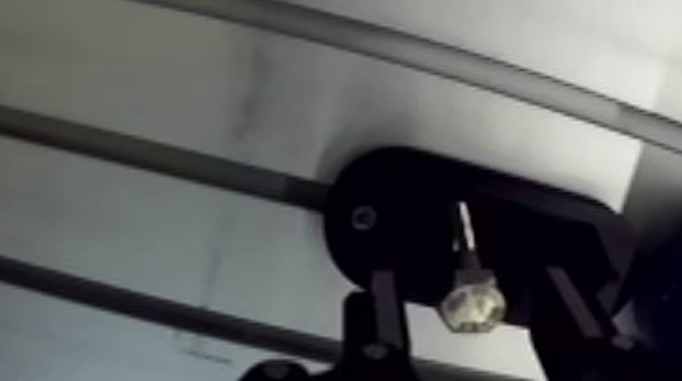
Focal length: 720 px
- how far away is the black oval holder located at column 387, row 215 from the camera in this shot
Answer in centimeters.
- 21.1 centimeters.
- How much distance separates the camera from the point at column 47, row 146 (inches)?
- Approximately 8.4 inches.
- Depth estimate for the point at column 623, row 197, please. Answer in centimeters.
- Roughly 22.3 centimeters.
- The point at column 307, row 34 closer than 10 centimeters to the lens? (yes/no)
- no
